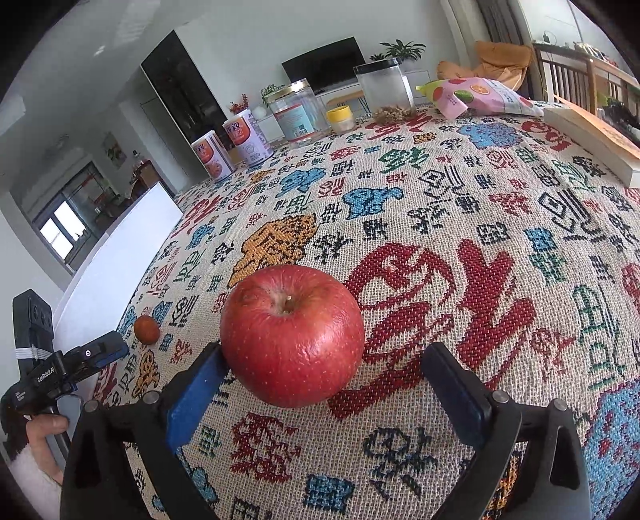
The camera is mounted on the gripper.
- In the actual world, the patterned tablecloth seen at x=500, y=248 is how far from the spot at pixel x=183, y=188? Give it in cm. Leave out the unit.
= 484.5
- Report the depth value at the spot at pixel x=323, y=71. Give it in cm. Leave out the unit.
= 201.7
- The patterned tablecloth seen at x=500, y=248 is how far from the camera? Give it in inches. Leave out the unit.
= 5.1
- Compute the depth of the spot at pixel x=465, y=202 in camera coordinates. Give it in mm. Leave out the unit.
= 170
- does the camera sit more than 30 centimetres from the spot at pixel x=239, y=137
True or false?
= True.
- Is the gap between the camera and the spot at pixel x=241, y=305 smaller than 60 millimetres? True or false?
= False.
